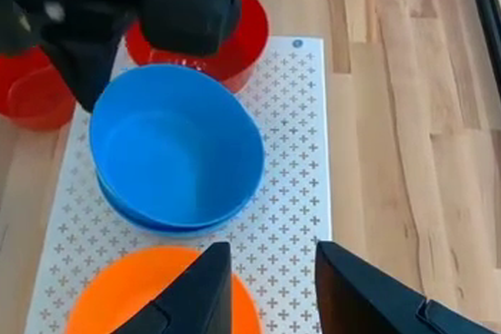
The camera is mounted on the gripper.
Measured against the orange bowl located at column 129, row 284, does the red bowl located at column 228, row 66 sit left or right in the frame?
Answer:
right
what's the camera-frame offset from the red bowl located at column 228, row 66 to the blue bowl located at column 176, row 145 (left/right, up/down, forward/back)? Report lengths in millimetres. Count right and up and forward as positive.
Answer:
(-40, -69, -26)
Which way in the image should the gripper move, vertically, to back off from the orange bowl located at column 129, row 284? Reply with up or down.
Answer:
up
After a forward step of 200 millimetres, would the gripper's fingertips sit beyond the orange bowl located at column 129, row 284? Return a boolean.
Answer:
true
